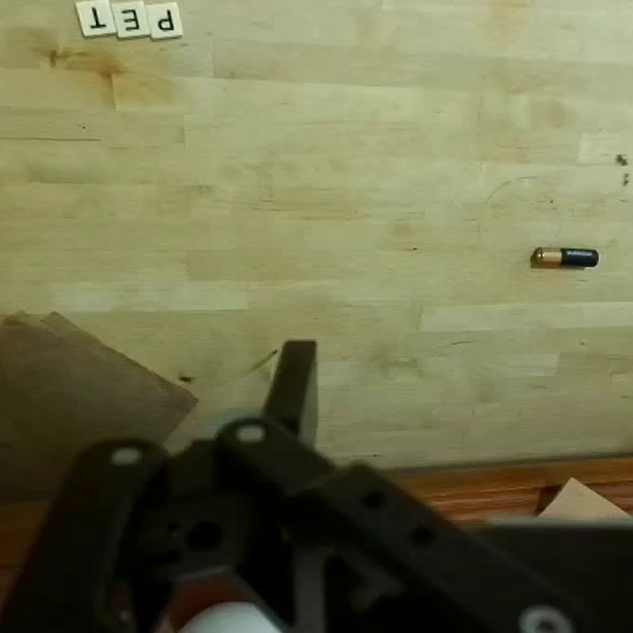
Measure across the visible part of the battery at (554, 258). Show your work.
Physical size ≈ 5.6 cm
Edge pixels: (529, 258), (599, 258)
Apparent size = 599 - 529 = 70 px
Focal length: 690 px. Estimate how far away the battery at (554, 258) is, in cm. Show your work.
Depth = focal length * physical size / apparent size = 690 * 5.6 / 70 = 55.2 cm
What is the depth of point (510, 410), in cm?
60.7
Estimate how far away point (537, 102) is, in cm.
48.7
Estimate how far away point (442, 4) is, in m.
0.444
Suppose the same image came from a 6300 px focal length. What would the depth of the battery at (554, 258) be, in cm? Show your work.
Depth = focal length * physical size / apparent size = 6300 * 5.6 / 70 = 504.0 cm
